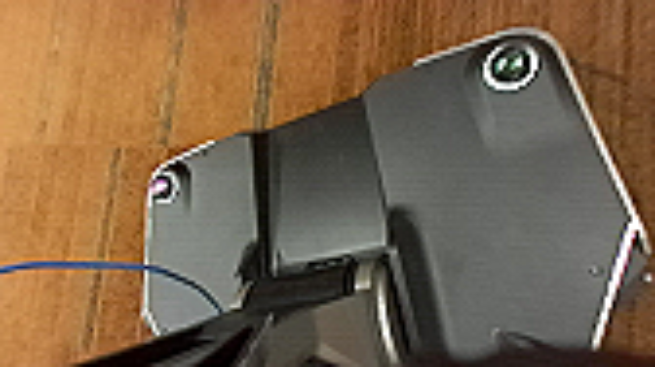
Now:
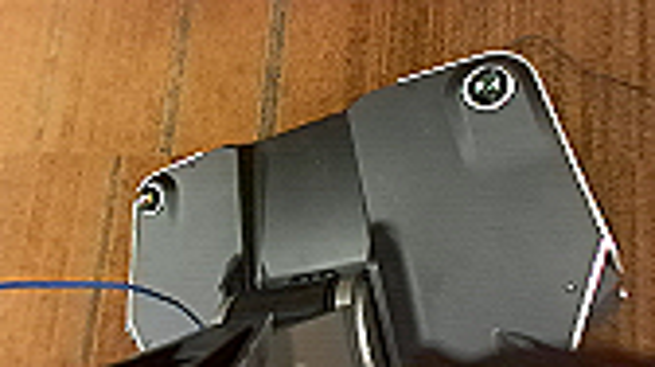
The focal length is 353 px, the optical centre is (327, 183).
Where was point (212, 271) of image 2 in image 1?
[228, 257]
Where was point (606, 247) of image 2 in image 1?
[633, 229]
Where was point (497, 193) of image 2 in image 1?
[519, 175]
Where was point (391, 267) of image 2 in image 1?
[411, 251]
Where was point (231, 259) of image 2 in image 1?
[247, 247]
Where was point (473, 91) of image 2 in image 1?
[494, 72]
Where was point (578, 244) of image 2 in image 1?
[605, 226]
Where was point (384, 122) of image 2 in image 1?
[401, 106]
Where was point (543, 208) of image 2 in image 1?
[568, 190]
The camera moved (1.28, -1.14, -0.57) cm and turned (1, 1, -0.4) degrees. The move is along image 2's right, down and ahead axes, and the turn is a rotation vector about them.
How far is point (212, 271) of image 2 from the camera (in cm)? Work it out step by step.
In image 1: (228, 257)
Lens distortion: small
Corrected for the turn = (228, 257) rotated by (-1, -1, 0.4) degrees = (220, 263)
Disparity in x = 220 - 212 = 8 px, too small to triangulate
Estimated depth ~ 51.0 cm
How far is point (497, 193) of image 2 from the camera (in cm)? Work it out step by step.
In image 1: (519, 175)
Lens distortion: small
Corrected for the turn = (519, 175) rotated by (-1, -1, 0.4) degrees = (511, 183)
Disparity in x = 511 - 497 = 14 px
Pixels from centre = 511 - 327 = 184 px
Depth = (focal length * move right - pixels from centre * move ahead) / disparity = (353 * 1.28 - 184 * (-0.57)) / 14 = (451.84 - (-104.88)) / 14 = 556.72 / 14 = 39.8 cm
